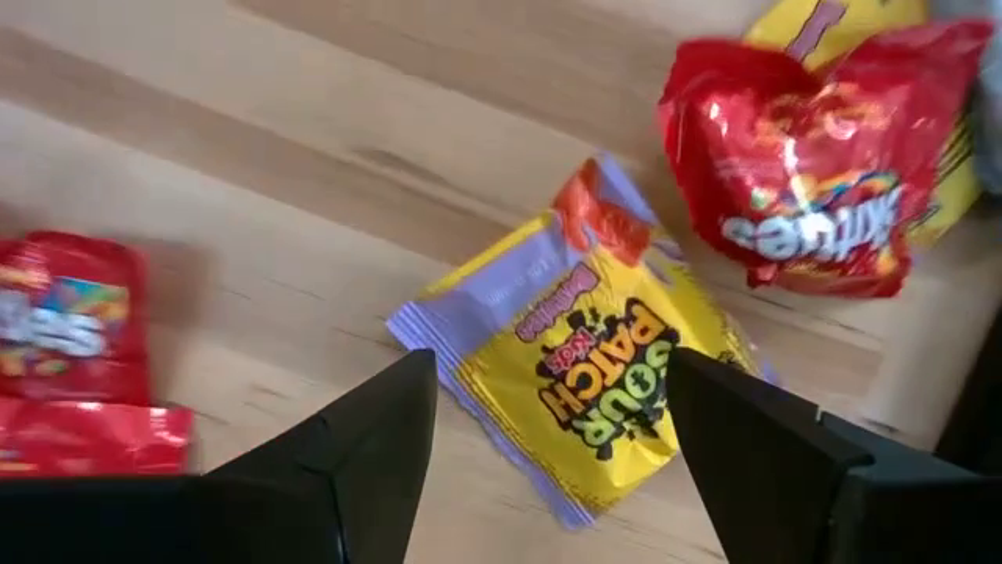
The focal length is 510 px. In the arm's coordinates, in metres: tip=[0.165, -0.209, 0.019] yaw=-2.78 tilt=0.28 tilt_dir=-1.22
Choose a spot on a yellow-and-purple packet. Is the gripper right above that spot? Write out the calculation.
Yellow-and-purple packet: at (555, 323)
Spot straight below the gripper: (550, 344)
Offset right in the image ≈ 0.001 m
Offset up in the image ≈ 0.005 m
Image right, in the arm's axes = (cos(yaw), sin(yaw)) = (cos(-2.78), sin(-2.78)) = (-0.935, -0.354)
Image up, in the arm's axes = (-sin(yaw), cos(yaw)) = (0.354, -0.935)
Move = offset right * image right + offset up * image up = 0.001 * (-0.935, -0.354) + 0.005 * (0.354, -0.935) = (0.001, -0.005) m
Goal = tip + move = (0.165, -0.209) + (0.001, -0.005) = (0.166, -0.214) m
Distance to move = sqrt(0.001^2 + (-0.005)^2) = 0.005 m
Lined up (within 0.02 m)? 0.005 < 0.02, so yes
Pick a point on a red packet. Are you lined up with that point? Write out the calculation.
Red packet: at (805, 149)
Spot straight below the gripper: (550, 344)
Offset right in the image ≈ 0.059 m
Offset up in the image ≈ 0.049 m
Image right, in the arm's axes = (cos(yaw), sin(yaw)) = (cos(-2.78), sin(-2.78)) = (-0.935, -0.354)
Image up, in the arm's axes = (-sin(yaw), cos(yaw)) = (0.354, -0.935)
Move = offset right * image right + offset up * image up = 0.059 * (-0.935, -0.354) + 0.049 * (0.354, -0.935) = (-0.038, -0.067) m
Goal = tip + move = (0.165, -0.209) + (-0.038, -0.067) = (0.127, -0.276) m
Distance to move = sqrt((-0.038)^2 + (-0.067)^2) = 0.077 m
Lined up (within 0.02 m)? 0.077 >= 0.02, so no
